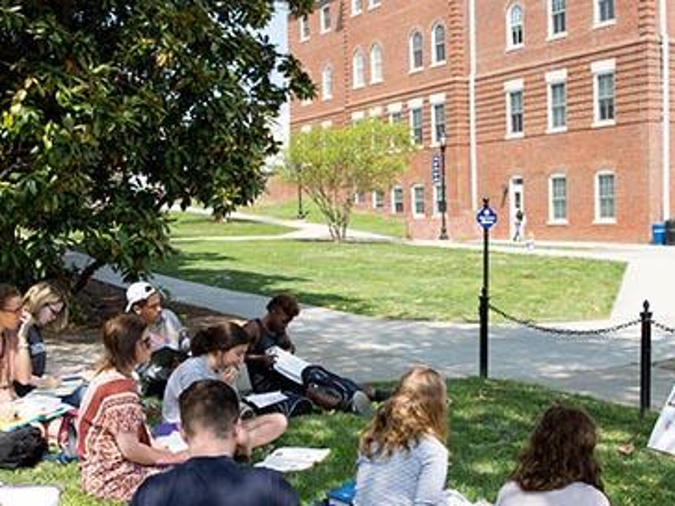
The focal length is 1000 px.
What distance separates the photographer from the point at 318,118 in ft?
189

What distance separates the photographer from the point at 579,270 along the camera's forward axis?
2329 cm

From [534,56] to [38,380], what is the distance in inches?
1336

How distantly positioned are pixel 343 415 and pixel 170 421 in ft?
6.50

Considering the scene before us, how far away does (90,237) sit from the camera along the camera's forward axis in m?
13.1

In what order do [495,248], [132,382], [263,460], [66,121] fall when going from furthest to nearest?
[495,248] > [66,121] > [263,460] > [132,382]

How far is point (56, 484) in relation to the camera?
21.7 ft

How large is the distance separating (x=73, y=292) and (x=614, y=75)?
86.9ft

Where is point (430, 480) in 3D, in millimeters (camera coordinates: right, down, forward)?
(453, 1109, 4810)

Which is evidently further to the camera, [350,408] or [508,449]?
[350,408]

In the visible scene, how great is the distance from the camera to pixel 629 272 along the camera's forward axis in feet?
74.8

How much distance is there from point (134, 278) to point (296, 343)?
2352mm

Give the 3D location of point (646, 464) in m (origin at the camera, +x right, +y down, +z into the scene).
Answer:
(2.15, 1.47, 6.79)

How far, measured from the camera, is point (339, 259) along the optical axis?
28244 millimetres

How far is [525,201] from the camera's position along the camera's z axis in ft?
134

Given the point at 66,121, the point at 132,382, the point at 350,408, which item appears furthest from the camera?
the point at 66,121

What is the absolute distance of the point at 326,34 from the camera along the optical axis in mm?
55792

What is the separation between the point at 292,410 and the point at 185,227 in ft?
131

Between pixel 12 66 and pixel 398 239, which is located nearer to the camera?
pixel 12 66

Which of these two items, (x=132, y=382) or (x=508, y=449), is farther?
(x=508, y=449)

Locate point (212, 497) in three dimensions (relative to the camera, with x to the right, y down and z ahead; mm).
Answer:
(-450, 888, 3642)

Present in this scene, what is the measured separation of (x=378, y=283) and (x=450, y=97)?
80.0 ft

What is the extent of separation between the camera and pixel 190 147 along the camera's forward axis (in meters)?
14.4
